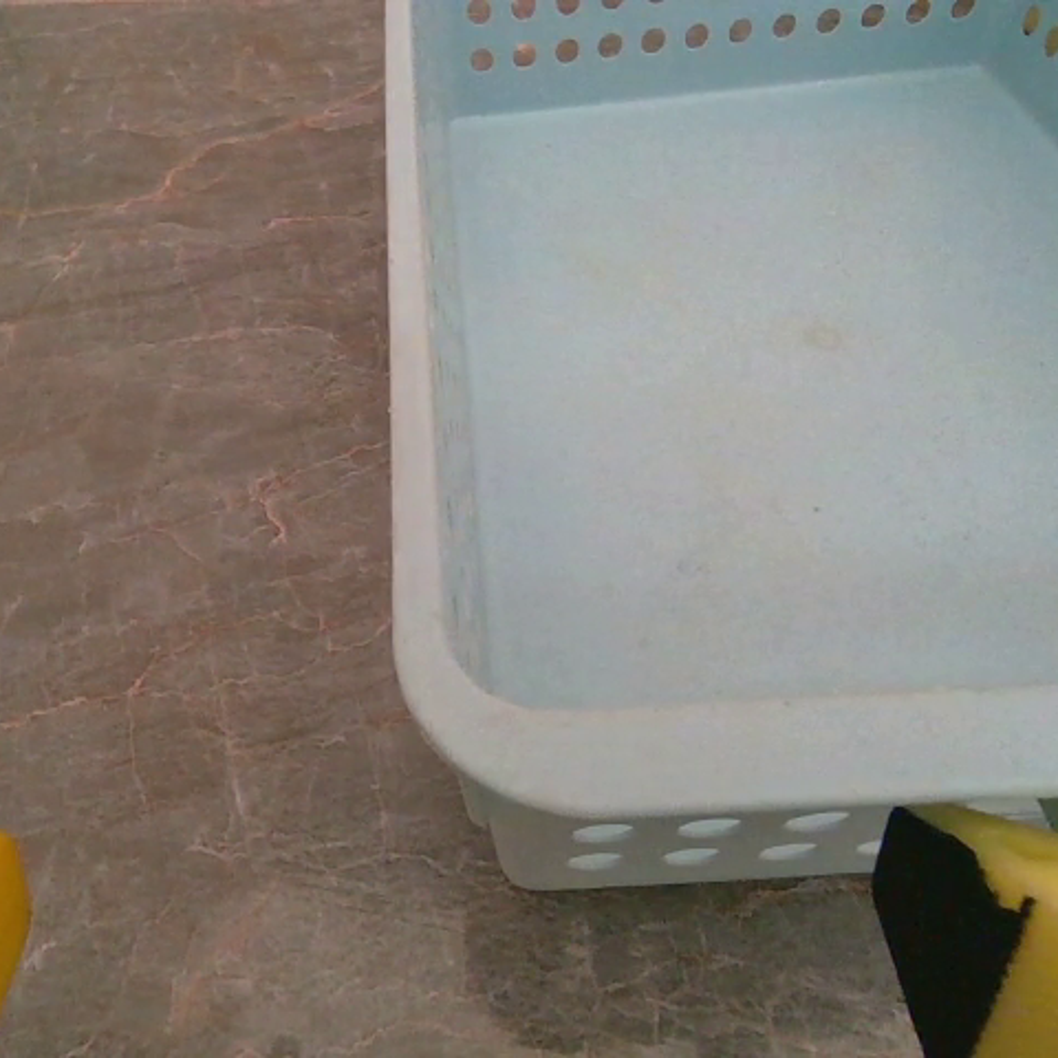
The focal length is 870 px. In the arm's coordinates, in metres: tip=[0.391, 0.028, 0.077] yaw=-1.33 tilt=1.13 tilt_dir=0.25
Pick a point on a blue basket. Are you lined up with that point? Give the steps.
Blue basket: at (732, 754)
Going straight down, the gripper lands at: (447, 851)
Error right in the image ≈ 0.027 m
Error up in the image ≈ 0.003 m
Image right, in the arm's axes = (cos(yaw), sin(yaw)) = (cos(-1.33), sin(-1.33)) = (0.238, -0.971)
Image up, in the arm's axes = (-sin(yaw), cos(yaw)) = (0.971, 0.238)
Move = error right × image right + error up × image up = 0.027 × (0.238, -0.971) + 0.003 × (0.971, 0.238) = (0.009, -0.026) m
New position = tip + move = (0.391, 0.028) + (0.009, -0.026) = (0.400, 0.002) m
Distance to move = √(0.009² + (-0.026)²) = 0.028 m
Lined up (within 0.02 m)? 0.028 ≥ 0.02, so no
